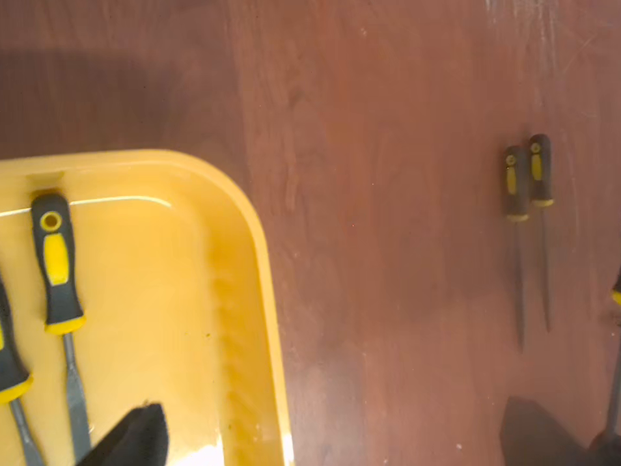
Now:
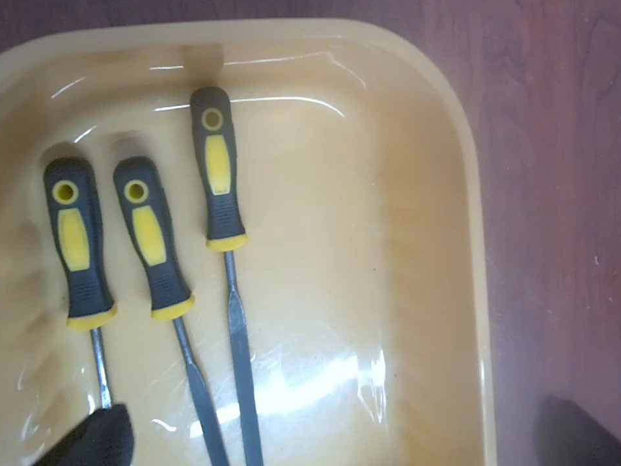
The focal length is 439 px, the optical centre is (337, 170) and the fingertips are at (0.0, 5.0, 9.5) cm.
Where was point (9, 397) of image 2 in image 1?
out of view
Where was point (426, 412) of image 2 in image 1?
[255, 458]
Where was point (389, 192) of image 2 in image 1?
[217, 270]
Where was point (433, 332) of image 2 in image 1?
[249, 382]
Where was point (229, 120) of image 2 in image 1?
[68, 220]
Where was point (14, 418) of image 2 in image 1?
out of view
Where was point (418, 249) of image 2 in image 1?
[239, 317]
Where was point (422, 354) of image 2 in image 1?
[248, 406]
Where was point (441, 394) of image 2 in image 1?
[263, 442]
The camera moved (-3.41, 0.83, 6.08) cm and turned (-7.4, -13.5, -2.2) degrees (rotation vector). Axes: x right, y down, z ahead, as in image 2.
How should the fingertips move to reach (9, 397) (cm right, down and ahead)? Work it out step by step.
Match in image 1: out of view, so can't triangulate
Depth: about 14.1 cm
Right of the camera: about -10.6 cm
Down from the camera: about 6.8 cm
Offset = (right, down, depth) - fingertips = (-10.6, 6.8, 14.1) - (0.0, 5.0, 9.5) = (-10.6, 1.8, 4.6) cm
If I closed now, would that point be between the fingertips? no
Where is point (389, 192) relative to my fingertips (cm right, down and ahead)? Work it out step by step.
Match in image 1: (217, 270)
Lens distortion: small
Corrected for the turn = (217, 270) rotated by (7.4, 13.5, 2.2) degrees = (322, 207)
Shift in x = 322 - 389 = -67 px
Pixels from centre = 322 - 337 = -15 px
Depth = (focal length * move right - pixels from centre * move ahead) / shift = (439 * (-3.41) - (-15) * 6.08) / (-67) = (-1496.99 - (-91.2)) / (-67) = -1405.79 / (-67) = 21.0 cm
Right of the camera = (x - centre x) * depth / focal length = (389 - 337) * 21.0 / 439 = 2.5 cm
Down from the camera = (y - centre y) * depth / focal length = (192 - 170) * 21.0 / 439 = 1.1 cm
Offset = (right, down, depth) - fingertips = (2.5, 1.1, 21.0) - (0.0, 5.0, 9.5) = (2.5, -3.9, 11.5) cm
If I closed now, would that point be between the fingertips? no
